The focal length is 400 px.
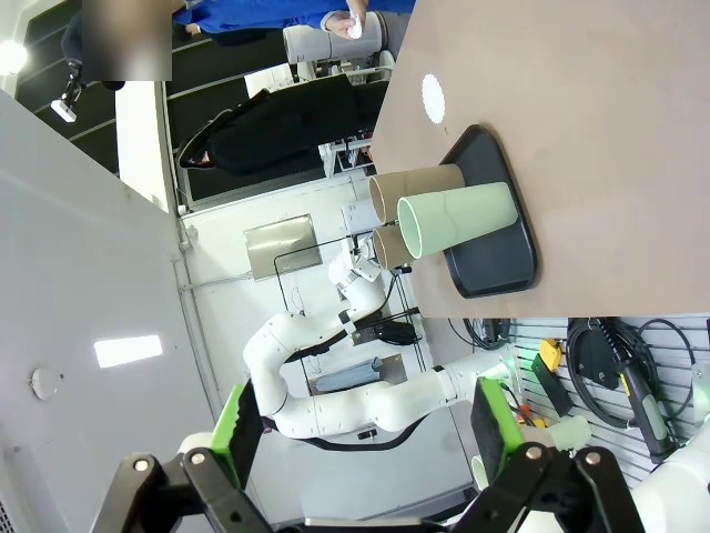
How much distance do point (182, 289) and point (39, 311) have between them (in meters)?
2.322

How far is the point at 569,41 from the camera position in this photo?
328mm

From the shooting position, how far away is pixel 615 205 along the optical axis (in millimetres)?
352

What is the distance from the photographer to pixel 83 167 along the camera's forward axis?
2275 mm

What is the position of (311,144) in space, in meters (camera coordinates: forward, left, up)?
(2.595, 0.300, 0.876)

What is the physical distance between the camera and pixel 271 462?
12.980 ft

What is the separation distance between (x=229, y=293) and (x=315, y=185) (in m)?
1.557

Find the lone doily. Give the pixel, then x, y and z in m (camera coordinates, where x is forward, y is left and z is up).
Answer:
(434,98), at (0.694, -0.145, 0.331)

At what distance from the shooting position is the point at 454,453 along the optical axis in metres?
4.135

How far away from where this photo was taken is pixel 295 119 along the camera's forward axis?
2372 millimetres

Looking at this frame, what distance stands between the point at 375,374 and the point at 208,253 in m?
2.228

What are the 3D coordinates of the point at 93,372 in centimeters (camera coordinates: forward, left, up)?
(196.6, 152.5, -55.7)

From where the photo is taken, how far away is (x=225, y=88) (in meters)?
4.322

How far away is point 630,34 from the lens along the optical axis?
0.815ft

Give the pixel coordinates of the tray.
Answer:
[493, 240]

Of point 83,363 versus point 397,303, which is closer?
point 83,363

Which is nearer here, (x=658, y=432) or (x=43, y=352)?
(x=658, y=432)

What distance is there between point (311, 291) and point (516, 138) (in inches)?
152.72
